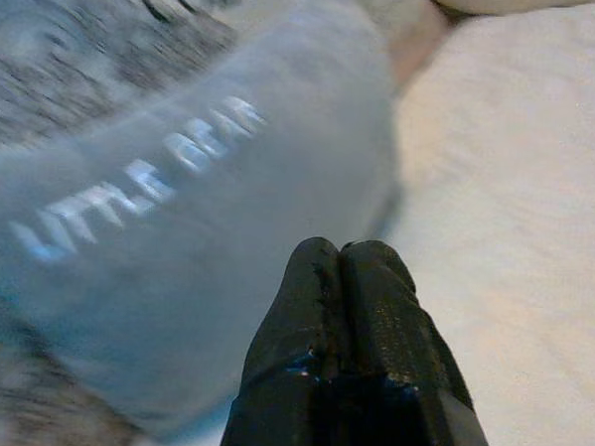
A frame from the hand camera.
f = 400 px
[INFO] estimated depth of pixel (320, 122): 12.8 inches
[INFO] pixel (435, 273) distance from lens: 14.8 inches
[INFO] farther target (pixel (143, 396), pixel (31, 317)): pixel (143, 396)
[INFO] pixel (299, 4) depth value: 15.1 inches
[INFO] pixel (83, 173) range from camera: 9.3 inches
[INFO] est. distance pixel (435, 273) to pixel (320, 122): 7.0 inches
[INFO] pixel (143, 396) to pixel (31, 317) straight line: 3.6 inches
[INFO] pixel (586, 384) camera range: 10.2 inches
